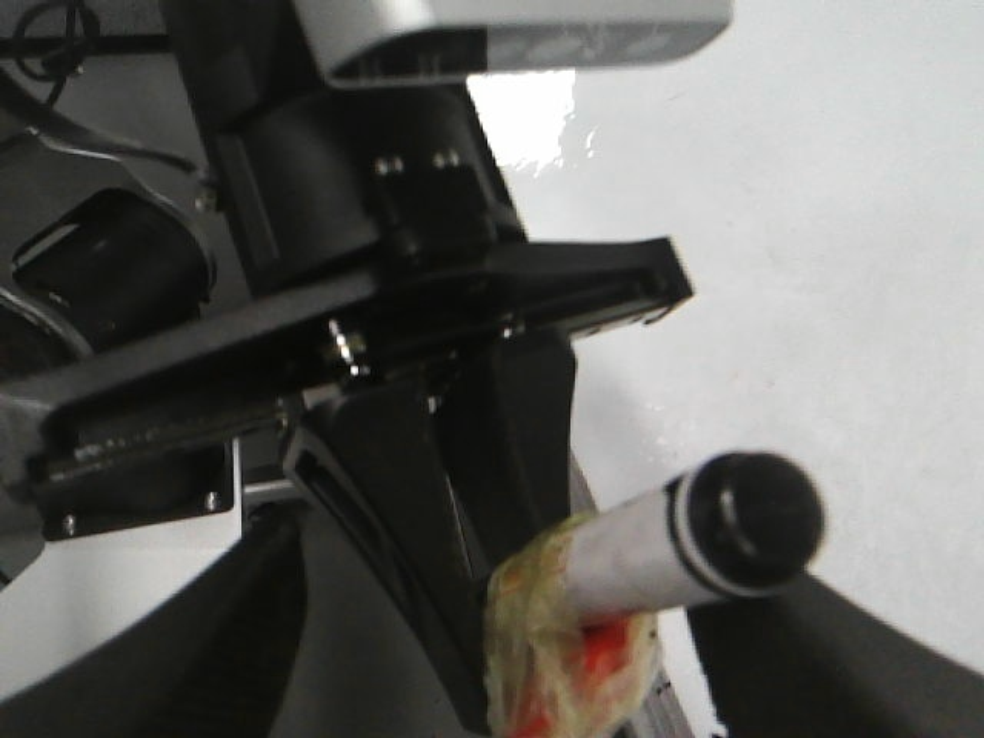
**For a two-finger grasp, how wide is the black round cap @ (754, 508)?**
1.4 cm

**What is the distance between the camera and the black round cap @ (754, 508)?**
7.8 cm

